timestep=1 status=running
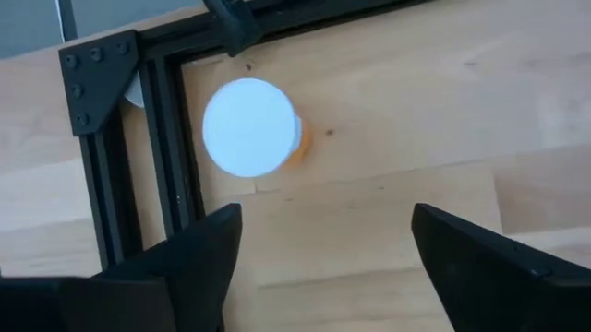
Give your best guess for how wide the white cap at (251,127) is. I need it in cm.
4.5
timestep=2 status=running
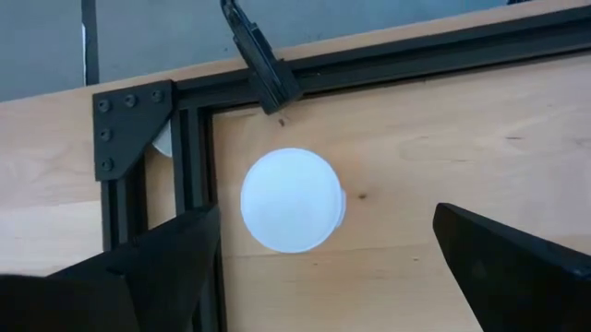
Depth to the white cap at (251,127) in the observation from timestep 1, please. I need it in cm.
13.5
